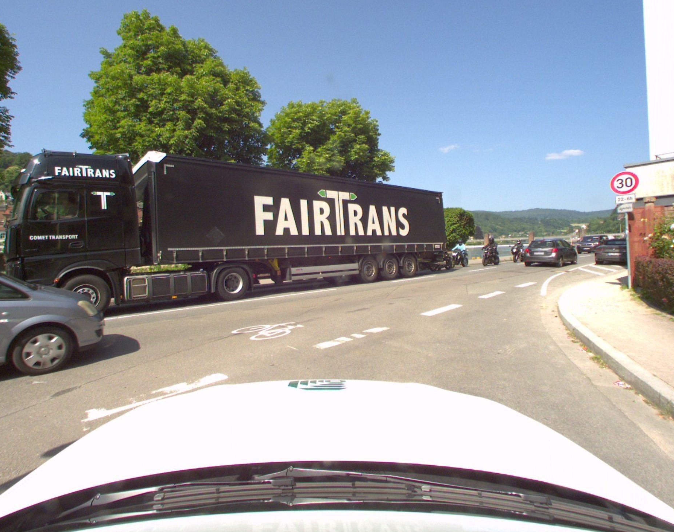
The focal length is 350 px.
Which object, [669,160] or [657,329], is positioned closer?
[657,329]

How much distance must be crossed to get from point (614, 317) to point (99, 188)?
419 inches

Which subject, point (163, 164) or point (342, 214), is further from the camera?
point (342, 214)

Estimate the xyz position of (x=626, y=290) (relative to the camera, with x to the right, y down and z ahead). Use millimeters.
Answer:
(7073, 573, 9303)

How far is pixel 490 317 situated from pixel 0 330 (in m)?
7.86

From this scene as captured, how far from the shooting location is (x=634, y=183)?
9.46 m

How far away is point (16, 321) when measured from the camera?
4.07m

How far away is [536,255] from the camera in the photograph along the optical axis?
19.0m

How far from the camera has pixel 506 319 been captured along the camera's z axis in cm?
707

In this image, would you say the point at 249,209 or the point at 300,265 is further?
the point at 300,265

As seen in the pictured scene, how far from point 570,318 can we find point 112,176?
10.0 meters

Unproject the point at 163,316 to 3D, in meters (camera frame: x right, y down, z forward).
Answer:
(-3.95, 1.13, 7.82)

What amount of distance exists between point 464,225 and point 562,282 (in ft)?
59.2

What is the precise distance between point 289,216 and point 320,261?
91.9 inches

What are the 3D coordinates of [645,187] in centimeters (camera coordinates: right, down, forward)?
(790, -201, 964)

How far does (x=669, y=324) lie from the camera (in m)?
5.65

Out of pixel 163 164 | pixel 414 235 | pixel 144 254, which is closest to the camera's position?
pixel 163 164

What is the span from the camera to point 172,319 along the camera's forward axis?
7.45m

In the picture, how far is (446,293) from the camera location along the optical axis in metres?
10.3

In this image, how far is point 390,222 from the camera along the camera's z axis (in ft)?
49.6

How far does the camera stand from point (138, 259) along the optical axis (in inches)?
330

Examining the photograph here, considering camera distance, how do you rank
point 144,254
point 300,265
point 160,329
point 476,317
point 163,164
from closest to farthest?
point 160,329, point 476,317, point 163,164, point 144,254, point 300,265

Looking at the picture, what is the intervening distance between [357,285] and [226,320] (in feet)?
21.2
